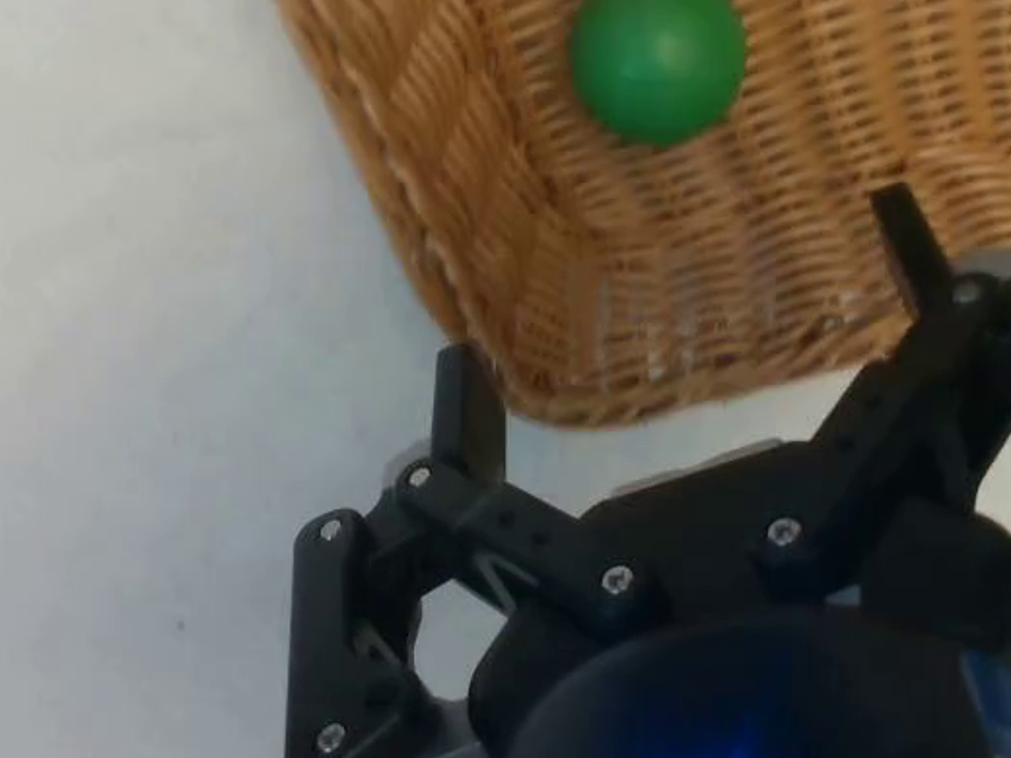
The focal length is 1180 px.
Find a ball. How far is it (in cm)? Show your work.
Pixel: (660, 55)
Edge pixels: (568, 57), (745, 57)
Size in the image = 745 - 568 = 177 px
Real size: about 4.3 cm
Distance = focal length * real size / size in the image = 1180 * 4.3 / 177 = 28.7 cm
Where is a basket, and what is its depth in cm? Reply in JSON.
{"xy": [488, 179], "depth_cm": 30.8}
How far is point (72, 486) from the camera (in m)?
0.435
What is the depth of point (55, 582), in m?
0.467
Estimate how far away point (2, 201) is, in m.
0.361
